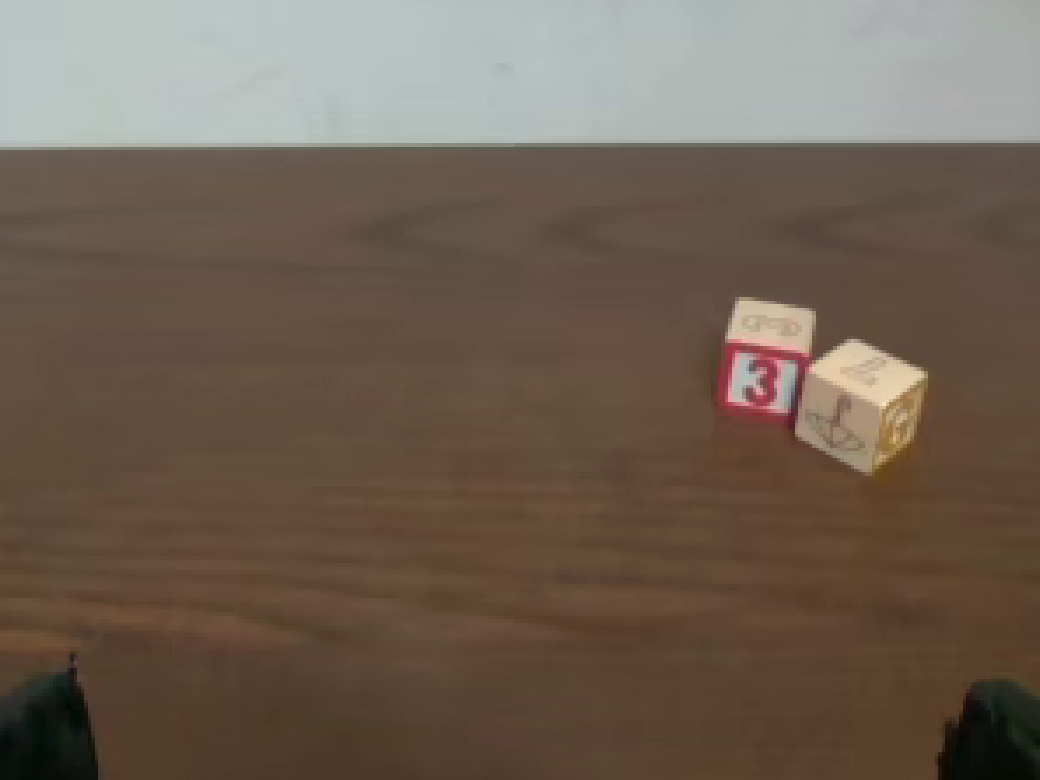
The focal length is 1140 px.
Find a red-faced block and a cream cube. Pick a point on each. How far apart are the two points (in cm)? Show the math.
Red-faced block: pixel (768, 334), depth ≈ 39.9 cm
Cream cube: pixel (870, 386), depth ≈ 37.3 cm
Gap across the image ≈ 3.3 cm
Depth gap = 39.9 - 37.3 = 2.6 cm
Straight-line distance = √(gap across the image² + depth gap²) = √(3.3² + 2.6²) = 4.2 cm
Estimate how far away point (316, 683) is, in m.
0.307
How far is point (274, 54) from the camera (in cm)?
58.7
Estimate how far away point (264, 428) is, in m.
0.404
